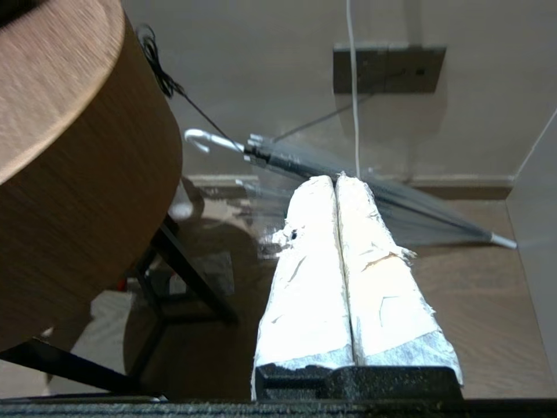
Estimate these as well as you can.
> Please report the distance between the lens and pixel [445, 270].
~78.8 centimeters.
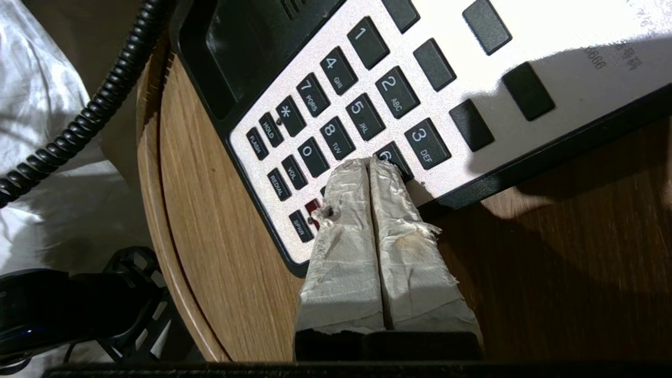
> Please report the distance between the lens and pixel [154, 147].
~25.9 centimeters.
